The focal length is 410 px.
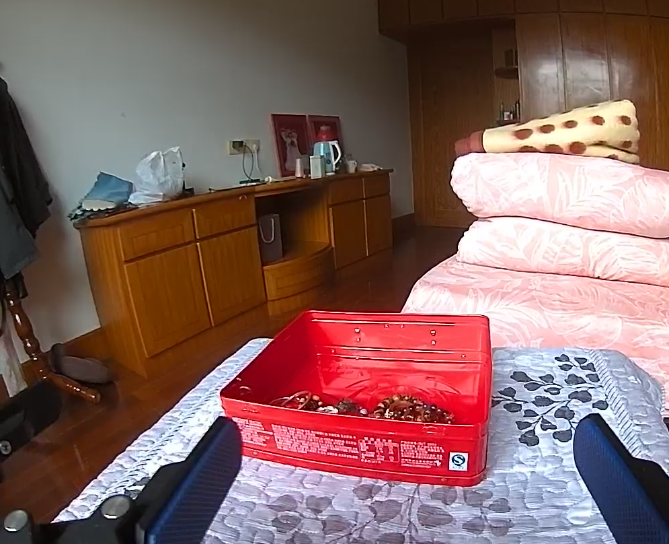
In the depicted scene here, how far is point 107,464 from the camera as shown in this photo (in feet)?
3.602

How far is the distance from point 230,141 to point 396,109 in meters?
2.184

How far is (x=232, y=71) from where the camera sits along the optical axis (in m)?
2.373

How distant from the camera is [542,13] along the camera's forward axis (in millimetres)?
2681

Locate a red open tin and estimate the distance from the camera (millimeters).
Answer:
(368, 448), 323 millimeters

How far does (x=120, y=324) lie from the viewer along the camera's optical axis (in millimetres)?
1669

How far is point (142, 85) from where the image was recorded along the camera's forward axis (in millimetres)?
1901

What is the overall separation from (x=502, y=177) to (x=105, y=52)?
78.31 inches

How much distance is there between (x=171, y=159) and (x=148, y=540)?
1.951 meters

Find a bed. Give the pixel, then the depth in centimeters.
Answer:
(643,314), 70.9 centimeters

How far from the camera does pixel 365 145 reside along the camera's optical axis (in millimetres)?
3641

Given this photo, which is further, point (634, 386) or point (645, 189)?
point (645, 189)

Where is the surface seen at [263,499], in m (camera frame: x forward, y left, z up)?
(0.319, 0.069, -0.194)

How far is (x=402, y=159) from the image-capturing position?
13.738ft

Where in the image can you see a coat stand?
[23,326]

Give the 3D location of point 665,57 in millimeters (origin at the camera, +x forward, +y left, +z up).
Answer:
(2166, -2501, 1813)

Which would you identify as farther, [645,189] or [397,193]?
[397,193]

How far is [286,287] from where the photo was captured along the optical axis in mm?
2247

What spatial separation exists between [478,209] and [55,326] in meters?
1.890

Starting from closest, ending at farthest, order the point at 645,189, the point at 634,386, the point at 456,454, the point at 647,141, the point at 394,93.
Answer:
the point at 456,454 → the point at 634,386 → the point at 645,189 → the point at 647,141 → the point at 394,93
